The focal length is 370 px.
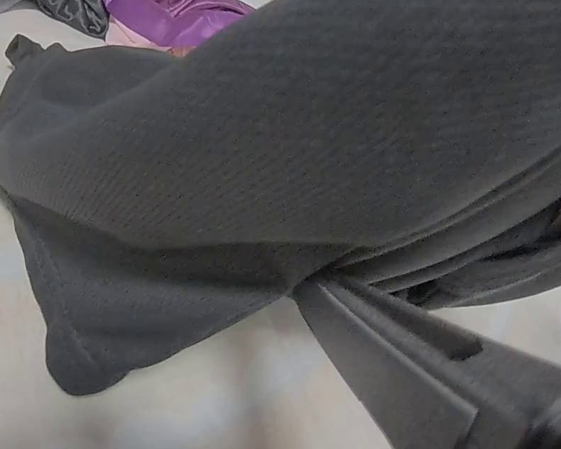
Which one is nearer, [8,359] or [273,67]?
[273,67]

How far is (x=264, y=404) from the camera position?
0.15m

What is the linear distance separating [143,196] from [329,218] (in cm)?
3.9

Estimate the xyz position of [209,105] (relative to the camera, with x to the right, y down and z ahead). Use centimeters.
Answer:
(-1.2, -2.1, 6.3)

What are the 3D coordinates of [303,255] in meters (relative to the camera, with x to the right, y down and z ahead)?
(0.006, 0.007, 0.095)

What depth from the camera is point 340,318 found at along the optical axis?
9.7cm

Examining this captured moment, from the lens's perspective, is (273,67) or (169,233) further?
(169,233)

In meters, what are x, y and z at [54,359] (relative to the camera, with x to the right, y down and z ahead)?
(-0.068, 0.049, 0.107)

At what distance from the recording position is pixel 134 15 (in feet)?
0.98

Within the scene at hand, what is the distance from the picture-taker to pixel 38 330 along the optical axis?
0.11 meters

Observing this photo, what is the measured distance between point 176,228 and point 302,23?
5.0 cm

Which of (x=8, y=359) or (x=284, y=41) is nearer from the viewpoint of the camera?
(x=284, y=41)

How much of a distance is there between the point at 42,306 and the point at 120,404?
0.04m

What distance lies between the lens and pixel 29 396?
98 mm

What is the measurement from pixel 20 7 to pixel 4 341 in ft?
1.16

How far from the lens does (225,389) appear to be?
5.73 inches

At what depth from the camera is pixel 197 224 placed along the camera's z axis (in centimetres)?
7.9

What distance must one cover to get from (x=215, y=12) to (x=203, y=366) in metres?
0.32

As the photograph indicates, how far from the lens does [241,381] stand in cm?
15.3

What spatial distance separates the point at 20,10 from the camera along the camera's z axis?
26.1cm
